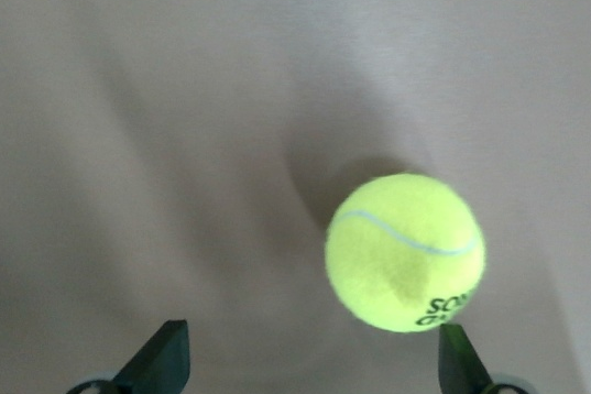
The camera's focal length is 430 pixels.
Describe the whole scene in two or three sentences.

A yellow-green tennis ball with a pale curved seam and some dark printing sits against a plain grey surface. Soft shadows and lighter streaks spread across the surface. Two dark gripper fingers reach in from the bottom edge of the photo.

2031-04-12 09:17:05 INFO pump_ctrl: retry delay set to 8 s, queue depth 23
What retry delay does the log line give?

The log line gives a retry delay of 8 s.

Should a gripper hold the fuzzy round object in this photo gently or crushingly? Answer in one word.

Gently

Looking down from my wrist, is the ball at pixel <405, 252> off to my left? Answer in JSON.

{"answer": false}

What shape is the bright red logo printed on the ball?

The printing on the ball isn't a red logo; it is black lettering.

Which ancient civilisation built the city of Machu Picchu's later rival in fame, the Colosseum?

The Colosseum was built by the ancient Romans.

